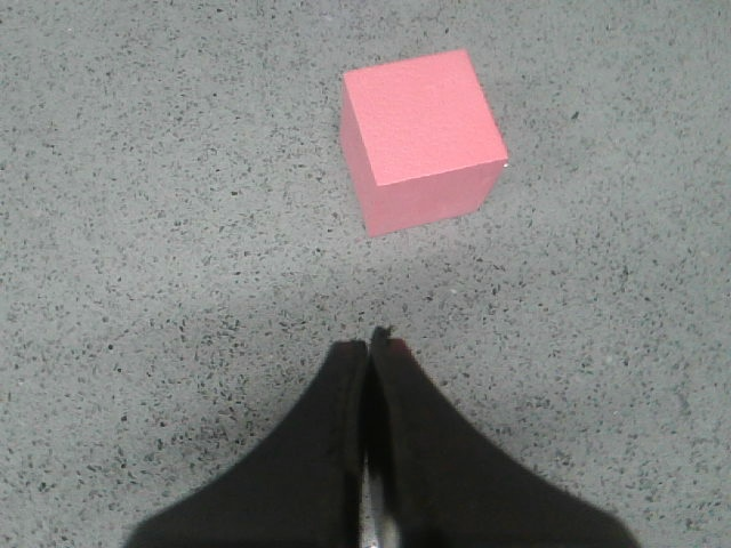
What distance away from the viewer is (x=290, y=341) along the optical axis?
0.870ft

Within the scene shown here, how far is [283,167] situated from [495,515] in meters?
0.254

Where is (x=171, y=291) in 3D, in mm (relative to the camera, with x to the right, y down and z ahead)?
(-94, 21, 270)

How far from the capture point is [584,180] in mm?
303

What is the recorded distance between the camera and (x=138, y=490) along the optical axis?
0.788ft

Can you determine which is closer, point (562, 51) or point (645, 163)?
point (645, 163)

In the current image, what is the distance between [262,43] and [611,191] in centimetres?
21.1

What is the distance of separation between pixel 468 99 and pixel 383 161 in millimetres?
50

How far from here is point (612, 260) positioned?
288 mm

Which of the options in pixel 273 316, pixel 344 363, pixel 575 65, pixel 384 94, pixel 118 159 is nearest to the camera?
pixel 344 363

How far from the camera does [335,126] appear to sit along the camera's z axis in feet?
1.008

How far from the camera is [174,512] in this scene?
61mm

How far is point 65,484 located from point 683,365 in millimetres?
285

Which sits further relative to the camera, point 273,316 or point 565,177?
point 565,177

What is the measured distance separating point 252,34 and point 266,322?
16.9cm

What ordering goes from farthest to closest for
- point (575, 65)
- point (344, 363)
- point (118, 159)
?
point (575, 65) → point (118, 159) → point (344, 363)

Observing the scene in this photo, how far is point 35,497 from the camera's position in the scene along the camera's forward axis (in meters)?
0.237

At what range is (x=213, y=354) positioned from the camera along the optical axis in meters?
0.261

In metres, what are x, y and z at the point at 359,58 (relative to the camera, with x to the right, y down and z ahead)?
(-0.004, -0.109, 0.323)

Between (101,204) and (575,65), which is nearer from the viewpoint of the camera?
(101,204)

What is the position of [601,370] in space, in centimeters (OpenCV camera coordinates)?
(11.2, 5.8, 26.8)

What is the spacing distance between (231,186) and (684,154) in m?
0.247

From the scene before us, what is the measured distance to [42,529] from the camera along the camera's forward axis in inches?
9.19
